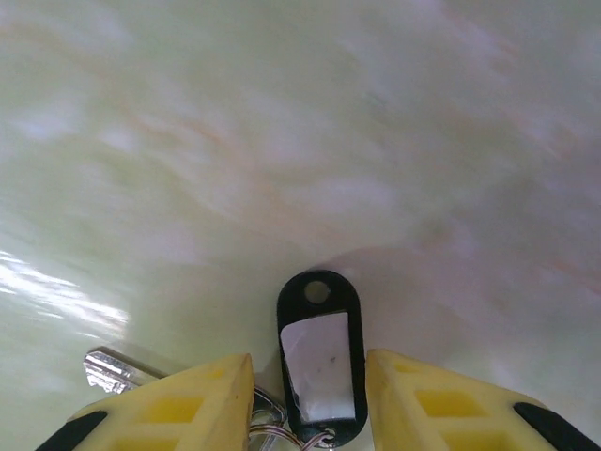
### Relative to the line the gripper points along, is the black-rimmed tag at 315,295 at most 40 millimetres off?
yep

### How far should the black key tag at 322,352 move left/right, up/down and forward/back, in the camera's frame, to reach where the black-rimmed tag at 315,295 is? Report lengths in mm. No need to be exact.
left 2 millimetres; up 14 millimetres; forward 3 millimetres

